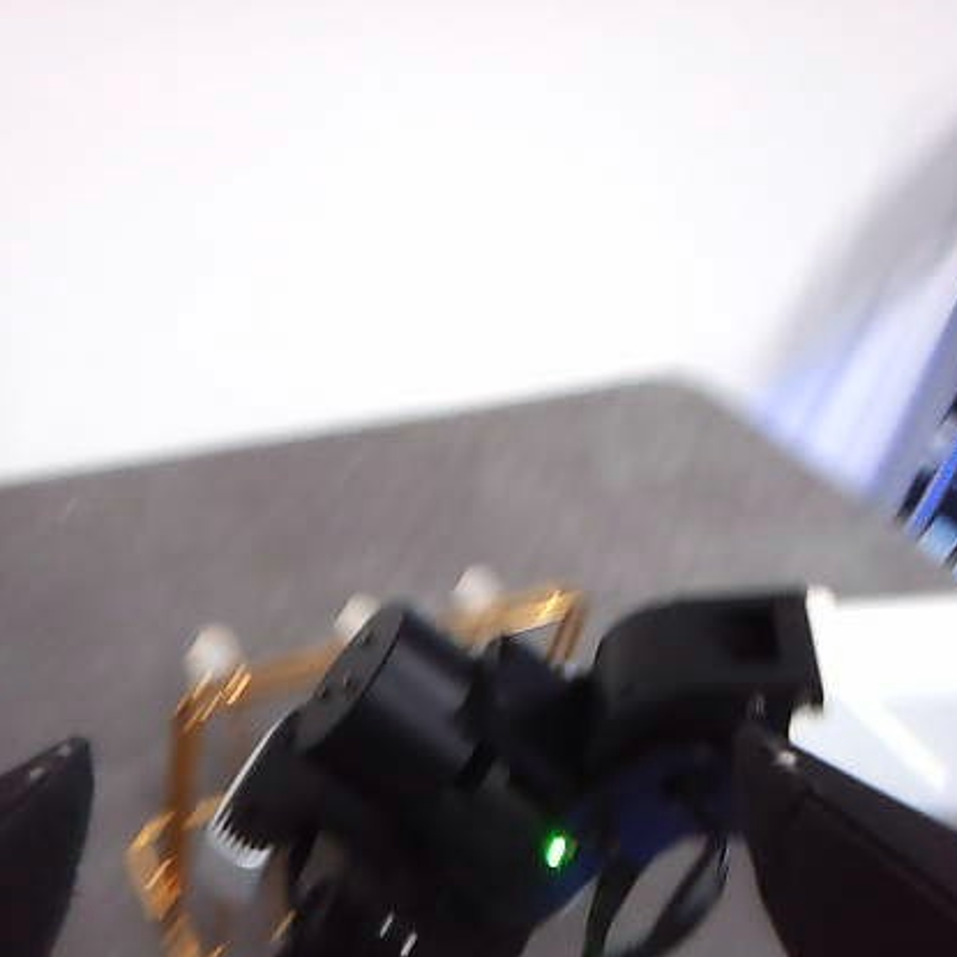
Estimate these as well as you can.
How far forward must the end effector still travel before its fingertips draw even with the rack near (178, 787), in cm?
32.7cm more.

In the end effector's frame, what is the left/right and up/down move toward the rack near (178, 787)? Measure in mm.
It's 117mm left and 216mm down in the gripper's frame.

